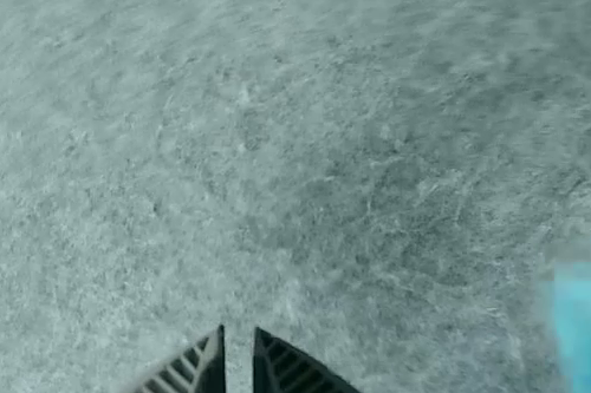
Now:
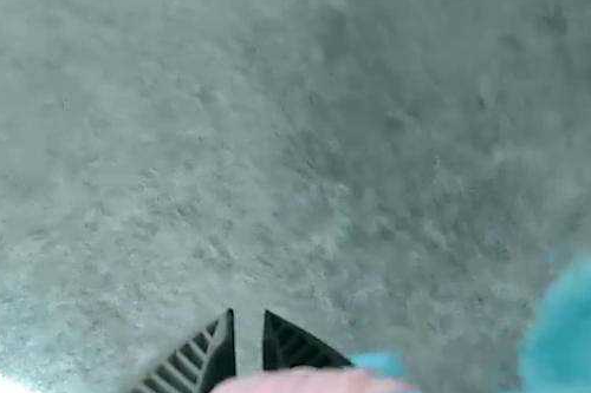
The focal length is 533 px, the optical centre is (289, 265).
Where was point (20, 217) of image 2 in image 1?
[29, 335]
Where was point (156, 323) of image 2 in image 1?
out of view
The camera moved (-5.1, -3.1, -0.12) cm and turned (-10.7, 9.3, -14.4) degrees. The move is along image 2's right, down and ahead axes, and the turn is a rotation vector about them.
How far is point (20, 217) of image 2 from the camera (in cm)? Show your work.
Match in image 1: (29, 335)
Lens distortion: small
With the camera's turn undone = (29, 335) rotated by (10.7, -9.3, 14.4) degrees = (-87, 152)
Parallax in x = -87 - 20 = -107 px
Pixels from centre = -87 - 289 = -376 px
Depth = (focal length * move right - pixels from centre * move ahead) / parallax = (533 * (-5.1) - (-376) * (-0.12)) / (-107) = (-2718.3 - 45.12) / (-107) = -2763.42 / (-107) = 25.8 cm
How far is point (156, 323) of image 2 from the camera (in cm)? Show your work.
Match in image 1: out of view, so can't triangulate
Estimated depth: about 25.1 cm
